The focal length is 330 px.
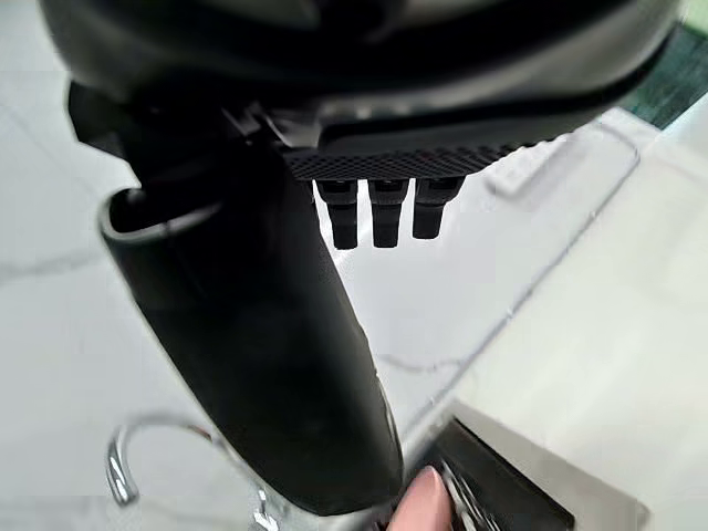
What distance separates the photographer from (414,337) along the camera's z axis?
0.582 metres

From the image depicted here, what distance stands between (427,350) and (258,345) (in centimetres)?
54.6

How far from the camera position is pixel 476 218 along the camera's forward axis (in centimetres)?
61.5

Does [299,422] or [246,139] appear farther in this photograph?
[299,422]

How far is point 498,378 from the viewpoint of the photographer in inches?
18.57

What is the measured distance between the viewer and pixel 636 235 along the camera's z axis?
20.04 inches

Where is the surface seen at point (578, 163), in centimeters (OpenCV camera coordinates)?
(41.1, -20.4, 62.5)

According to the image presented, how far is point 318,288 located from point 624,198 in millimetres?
632

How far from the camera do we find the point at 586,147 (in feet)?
2.066

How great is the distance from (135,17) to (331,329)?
0.056 metres

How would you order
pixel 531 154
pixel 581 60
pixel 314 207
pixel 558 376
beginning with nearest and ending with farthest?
1. pixel 581 60
2. pixel 314 207
3. pixel 558 376
4. pixel 531 154

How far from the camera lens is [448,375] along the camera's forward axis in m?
0.549

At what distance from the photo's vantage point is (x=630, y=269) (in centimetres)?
49.5

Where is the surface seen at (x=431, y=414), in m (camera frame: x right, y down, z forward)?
(0.103, 0.201, 0.471)

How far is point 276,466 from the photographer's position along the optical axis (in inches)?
3.23

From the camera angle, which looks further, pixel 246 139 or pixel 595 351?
pixel 595 351

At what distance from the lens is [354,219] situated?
162mm

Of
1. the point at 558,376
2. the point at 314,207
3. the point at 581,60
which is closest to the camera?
the point at 581,60

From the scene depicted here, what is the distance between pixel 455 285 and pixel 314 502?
53.8cm

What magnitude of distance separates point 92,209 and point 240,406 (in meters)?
0.693

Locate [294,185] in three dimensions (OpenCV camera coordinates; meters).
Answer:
(-0.011, -0.015, 0.058)

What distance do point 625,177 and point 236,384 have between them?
2.459 ft
